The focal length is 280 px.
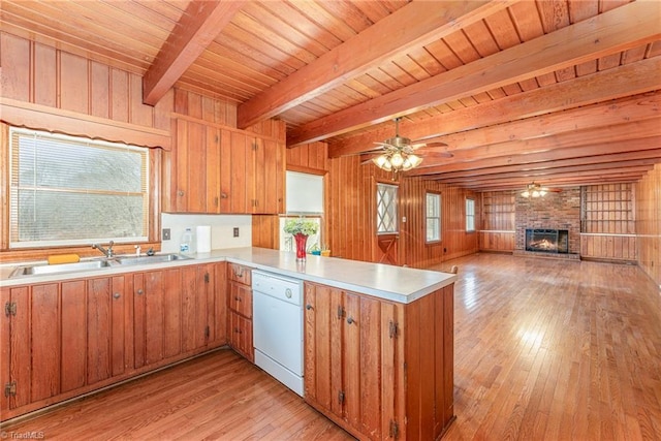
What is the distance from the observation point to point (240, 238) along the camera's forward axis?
3607 mm

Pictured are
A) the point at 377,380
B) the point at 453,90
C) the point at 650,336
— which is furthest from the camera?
the point at 650,336

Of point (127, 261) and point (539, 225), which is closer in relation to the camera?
point (127, 261)

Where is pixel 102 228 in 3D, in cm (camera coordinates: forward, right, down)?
(266, -217, 8)

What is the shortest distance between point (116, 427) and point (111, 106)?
251 cm

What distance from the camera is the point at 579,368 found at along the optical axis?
2.51 metres

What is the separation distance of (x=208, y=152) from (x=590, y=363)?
4290 mm

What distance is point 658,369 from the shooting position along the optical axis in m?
2.46

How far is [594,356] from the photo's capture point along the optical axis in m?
2.71

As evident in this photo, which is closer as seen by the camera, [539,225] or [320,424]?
[320,424]

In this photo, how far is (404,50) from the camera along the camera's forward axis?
1.75 metres

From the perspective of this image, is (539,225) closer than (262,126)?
No

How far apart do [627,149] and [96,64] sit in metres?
6.49

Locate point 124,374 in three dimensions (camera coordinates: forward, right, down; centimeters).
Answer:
(226, -167, 125)

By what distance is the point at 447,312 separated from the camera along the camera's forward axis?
1.82 metres

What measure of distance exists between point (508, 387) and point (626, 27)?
2.60 m

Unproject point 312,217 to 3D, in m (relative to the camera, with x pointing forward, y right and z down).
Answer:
(4.61, -0.30, -0.05)

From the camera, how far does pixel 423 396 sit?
5.23 feet

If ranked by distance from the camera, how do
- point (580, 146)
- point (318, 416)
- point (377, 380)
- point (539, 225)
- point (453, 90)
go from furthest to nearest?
point (539, 225) > point (580, 146) > point (453, 90) > point (318, 416) > point (377, 380)

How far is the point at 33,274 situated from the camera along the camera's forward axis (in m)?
2.09

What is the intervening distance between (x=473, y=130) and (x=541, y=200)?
764 cm

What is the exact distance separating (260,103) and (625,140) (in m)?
5.05

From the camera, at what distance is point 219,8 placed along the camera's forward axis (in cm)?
152
